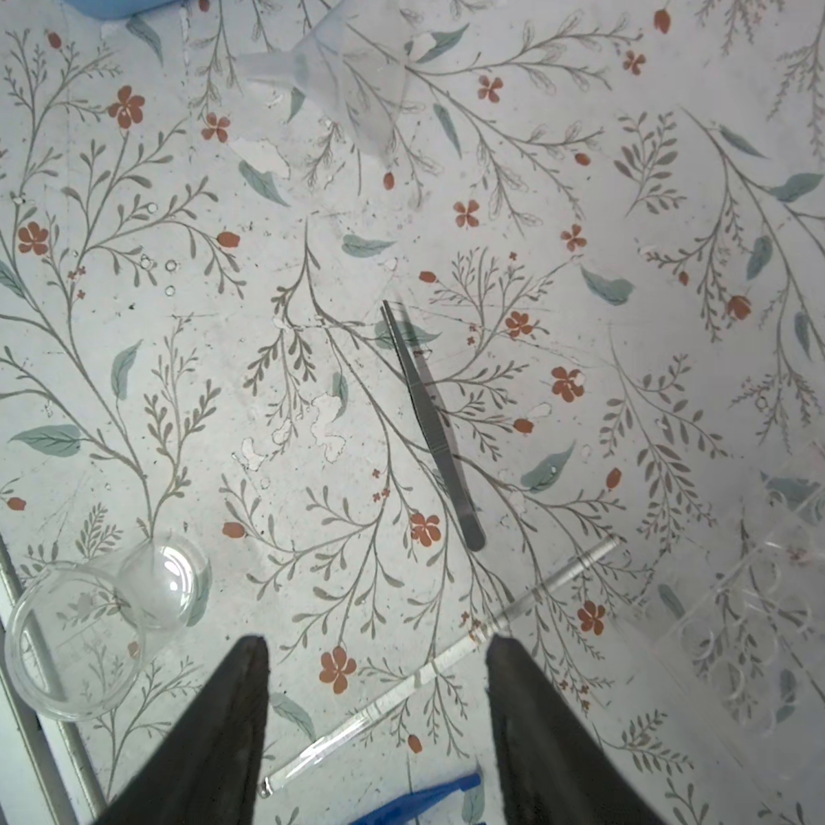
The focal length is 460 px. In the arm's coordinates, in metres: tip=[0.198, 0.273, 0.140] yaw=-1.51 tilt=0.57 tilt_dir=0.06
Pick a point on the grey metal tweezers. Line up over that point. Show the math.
Grey metal tweezers: at (433, 421)
Spot straight below the gripper: (374, 543)
Error right in the image ≈ 0.028 m
Error up in the image ≈ 0.054 m
Image right, in the arm's axes = (cos(yaw), sin(yaw)) = (cos(-1.51), sin(-1.51)) = (0.061, -0.998)
Image up, in the arm's axes = (-sin(yaw), cos(yaw)) = (0.998, 0.061)
Move = error right × image right + error up × image up = 0.028 × (0.061, -0.998) + 0.054 × (0.998, 0.061) = (0.056, -0.025) m
Goal = tip + move = (0.198, 0.273) + (0.056, -0.025) = (0.254, 0.248) m
Distance to move = √(0.056² + (-0.025)²) = 0.061 m
Already lined up (within 0.02 m)? 0.061 ≥ 0.02, so no
